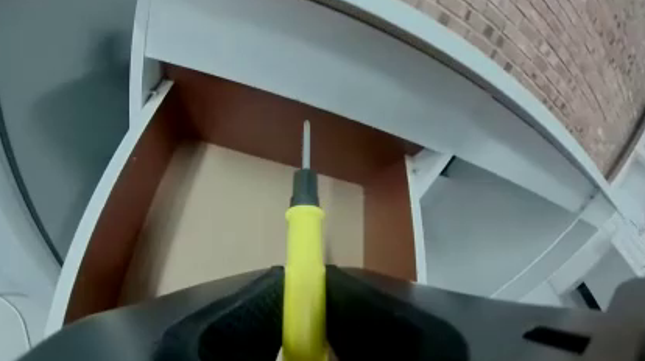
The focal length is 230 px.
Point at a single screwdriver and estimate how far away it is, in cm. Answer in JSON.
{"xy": [301, 280], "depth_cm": 9.4}
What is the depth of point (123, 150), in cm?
16.5
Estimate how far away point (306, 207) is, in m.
0.108
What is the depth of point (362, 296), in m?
0.074
